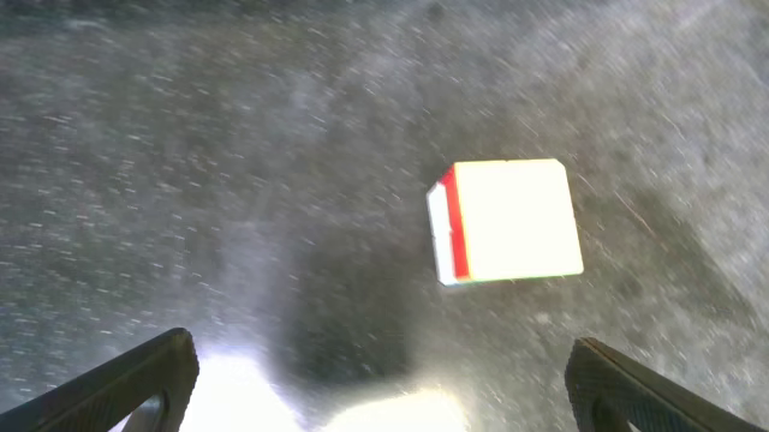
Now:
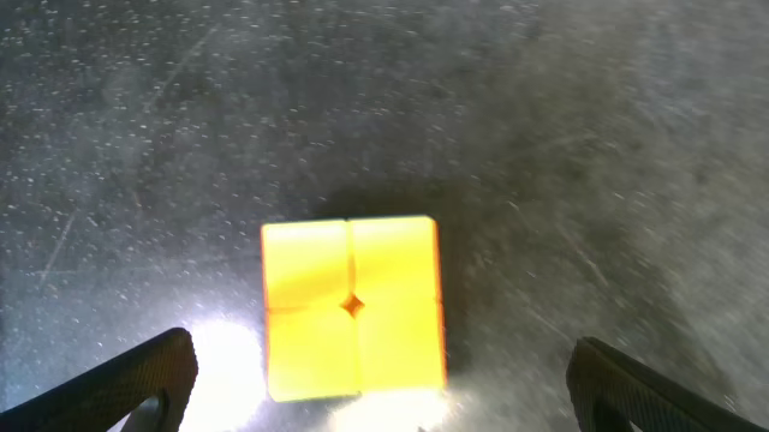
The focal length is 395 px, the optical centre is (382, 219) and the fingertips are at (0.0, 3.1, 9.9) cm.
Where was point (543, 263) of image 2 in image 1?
[609, 219]
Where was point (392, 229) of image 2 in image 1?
[538, 167]
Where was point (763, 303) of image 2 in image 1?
[762, 247]
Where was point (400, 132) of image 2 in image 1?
[502, 128]
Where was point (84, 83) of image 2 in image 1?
[278, 89]
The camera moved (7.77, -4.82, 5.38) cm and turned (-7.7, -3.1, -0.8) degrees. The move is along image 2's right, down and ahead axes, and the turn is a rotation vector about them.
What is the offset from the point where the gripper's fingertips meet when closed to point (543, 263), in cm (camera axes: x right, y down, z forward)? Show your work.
Same point in image 1: (609, 219)
Lens distortion: small
With the camera's turn undone = (609, 219) rotated by (7.7, 3.1, 0.8) degrees = (641, 168)
Parallax in x = 641 - 543 = 98 px
Pixels from centre = 641 - 382 = 259 px
Depth = (focal length * move right - pixels from centre * move ahead) / parallax = (395 * 7.77 - 259 * 5.38) / 98 = (3069.15 - 1393.42) / 98 = 1675.73 / 98 = 17.1 cm
Right of the camera = (x - centre x) * depth / focal length = (543 - 382) * 17.1 / 395 = 7.0 cm
Down from the camera = (y - centre y) * depth / focal length = (263 - 219) * 17.1 / 395 = 1.9 cm
From the fingertips = (right, down, depth) - fingertips = (7.0, 1.9, 17.1) - (0.0, 3.1, 9.9) = (7.0, -1.2, 7.2) cm
Between the fingers? no
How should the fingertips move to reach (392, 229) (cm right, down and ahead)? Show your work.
Same point in image 1: (538, 167)
Lens distortion: small
With the camera's turn undone = (538, 167) rotated by (7.7, 3.1, 0.8) degrees = (569, 112)
Parallax in x = 569 - 392 = 177 px
Pixels from centre = 569 - 382 = 187 px
Depth = (focal length * move right - pixels from centre * move ahead) / parallax = (395 * 7.77 - 187 * 5.38) / 177 = (3069.15 - 1006.06) / 177 = 2063.09 / 177 = 11.7 cm
Right of the camera = (x - centre x) * depth / focal length = (392 - 382) * 11.7 / 395 = 0.3 cm
Down from the camera = (y - centre y) * depth / focal length = (229 - 219) * 11.7 / 395 = 0.3 cm
From the fingertips = (right, down, depth) - fingertips = (0.3, 0.3, 11.7) - (0.0, 3.1, 9.9) = (0.3, -2.8, 1.8) cm
Between the fingers? no
